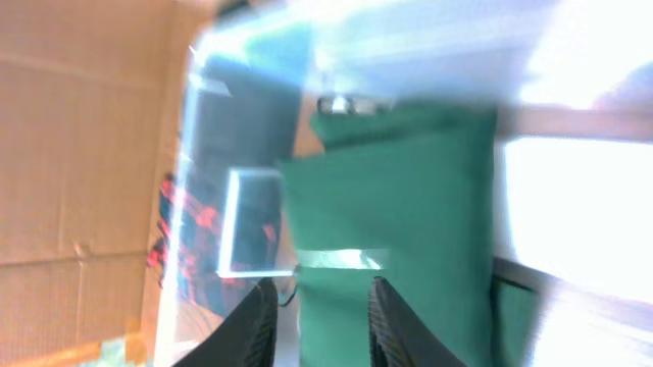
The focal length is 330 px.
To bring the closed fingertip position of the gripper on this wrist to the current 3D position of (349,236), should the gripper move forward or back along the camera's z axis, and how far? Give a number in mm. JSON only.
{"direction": "forward", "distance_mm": 122}

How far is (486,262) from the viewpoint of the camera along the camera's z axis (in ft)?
0.64

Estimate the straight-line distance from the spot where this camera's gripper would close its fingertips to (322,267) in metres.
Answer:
0.13

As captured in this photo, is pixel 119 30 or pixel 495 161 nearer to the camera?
pixel 495 161

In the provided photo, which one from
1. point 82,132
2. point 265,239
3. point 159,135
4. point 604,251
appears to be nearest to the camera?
point 604,251

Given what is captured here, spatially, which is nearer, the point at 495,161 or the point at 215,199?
the point at 495,161

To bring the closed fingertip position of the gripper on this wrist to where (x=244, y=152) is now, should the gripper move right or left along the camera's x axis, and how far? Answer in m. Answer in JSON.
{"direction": "left", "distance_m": 0.061}

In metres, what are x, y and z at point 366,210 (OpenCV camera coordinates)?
(0.028, 0.018, 0.213)

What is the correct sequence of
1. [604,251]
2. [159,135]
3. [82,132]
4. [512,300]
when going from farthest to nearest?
1. [159,135]
2. [82,132]
3. [512,300]
4. [604,251]

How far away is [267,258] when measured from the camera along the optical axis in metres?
0.29

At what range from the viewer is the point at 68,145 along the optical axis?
66.1 centimetres

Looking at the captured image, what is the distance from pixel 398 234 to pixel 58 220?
0.76m

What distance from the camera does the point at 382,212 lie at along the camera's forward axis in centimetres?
20.8

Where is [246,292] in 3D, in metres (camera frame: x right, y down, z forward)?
(-0.066, 0.094, 0.281)

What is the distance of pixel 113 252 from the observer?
2.484 ft

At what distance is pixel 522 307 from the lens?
188 millimetres

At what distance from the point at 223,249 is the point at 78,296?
692mm

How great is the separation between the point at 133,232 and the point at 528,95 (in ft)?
2.72

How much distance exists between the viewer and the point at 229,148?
0.25m

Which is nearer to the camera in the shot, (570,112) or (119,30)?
(570,112)

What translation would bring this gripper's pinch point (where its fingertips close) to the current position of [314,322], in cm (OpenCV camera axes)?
(-0.6, 6.2, 13.2)

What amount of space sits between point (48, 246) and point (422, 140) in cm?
80.5

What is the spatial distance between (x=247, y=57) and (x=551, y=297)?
0.24 m

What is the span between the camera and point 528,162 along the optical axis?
0.20 m

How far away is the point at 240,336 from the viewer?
67mm

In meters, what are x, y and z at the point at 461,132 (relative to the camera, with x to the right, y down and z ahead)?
(0.084, -0.031, 0.201)

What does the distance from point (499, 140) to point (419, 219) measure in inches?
2.85
